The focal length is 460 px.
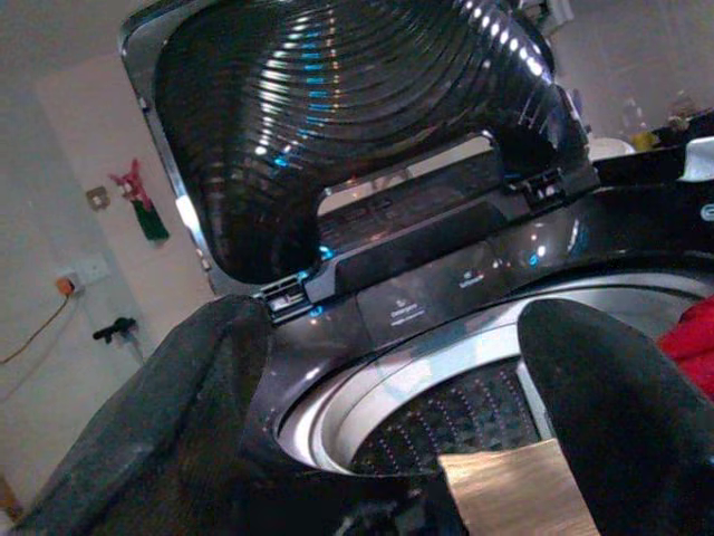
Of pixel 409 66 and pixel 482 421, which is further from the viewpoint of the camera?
pixel 482 421

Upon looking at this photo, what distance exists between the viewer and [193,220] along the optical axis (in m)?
0.452

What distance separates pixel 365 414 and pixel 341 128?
1.067 feet

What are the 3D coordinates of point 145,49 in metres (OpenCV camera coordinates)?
(-0.223, -0.224, 0.458)

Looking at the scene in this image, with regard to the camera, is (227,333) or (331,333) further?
(331,333)

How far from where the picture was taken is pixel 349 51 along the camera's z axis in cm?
45.8

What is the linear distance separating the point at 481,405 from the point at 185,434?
61.6 centimetres

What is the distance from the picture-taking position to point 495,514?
0.157 m

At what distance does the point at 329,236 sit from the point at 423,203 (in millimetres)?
111

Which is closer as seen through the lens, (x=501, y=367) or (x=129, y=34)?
(x=129, y=34)

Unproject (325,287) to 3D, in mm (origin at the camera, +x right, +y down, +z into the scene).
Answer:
(-40, 21, 485)

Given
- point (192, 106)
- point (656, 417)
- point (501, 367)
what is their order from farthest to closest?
point (501, 367) → point (192, 106) → point (656, 417)

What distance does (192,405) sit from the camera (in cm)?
6.3

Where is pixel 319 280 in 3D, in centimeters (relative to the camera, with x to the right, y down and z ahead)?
(-4.6, 1.3, 48.3)

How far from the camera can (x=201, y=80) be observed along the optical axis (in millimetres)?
453

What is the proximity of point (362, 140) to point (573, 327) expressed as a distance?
1.304 ft

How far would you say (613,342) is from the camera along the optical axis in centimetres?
7.6

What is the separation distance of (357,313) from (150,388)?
1.432 ft

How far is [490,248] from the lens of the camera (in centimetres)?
51.4

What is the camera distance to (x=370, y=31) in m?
0.460

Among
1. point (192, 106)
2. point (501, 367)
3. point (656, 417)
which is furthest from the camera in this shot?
point (501, 367)

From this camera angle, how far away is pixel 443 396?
62.2 cm

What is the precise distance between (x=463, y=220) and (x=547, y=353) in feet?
1.395
